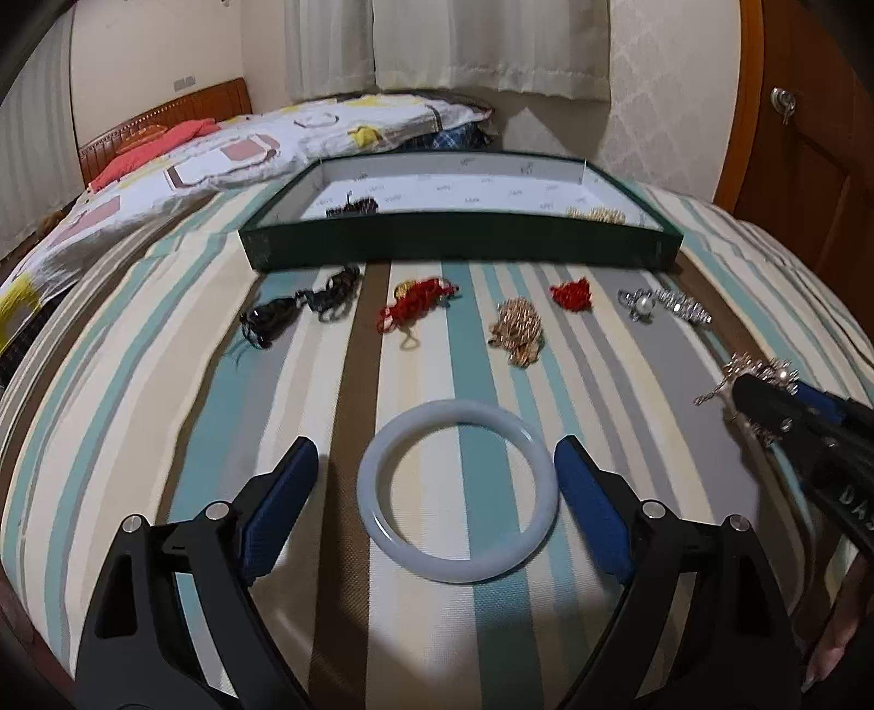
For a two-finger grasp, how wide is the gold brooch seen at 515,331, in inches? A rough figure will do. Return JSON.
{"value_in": 1}
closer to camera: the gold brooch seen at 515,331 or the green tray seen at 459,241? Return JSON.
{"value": "gold brooch"}
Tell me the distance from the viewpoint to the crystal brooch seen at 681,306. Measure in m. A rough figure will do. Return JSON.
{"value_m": 0.18}
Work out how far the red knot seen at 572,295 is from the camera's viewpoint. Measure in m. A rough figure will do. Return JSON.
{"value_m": 0.18}
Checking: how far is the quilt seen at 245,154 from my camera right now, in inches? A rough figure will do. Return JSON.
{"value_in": 22}
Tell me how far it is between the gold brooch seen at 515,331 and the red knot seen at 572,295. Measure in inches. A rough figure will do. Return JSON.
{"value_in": 2}
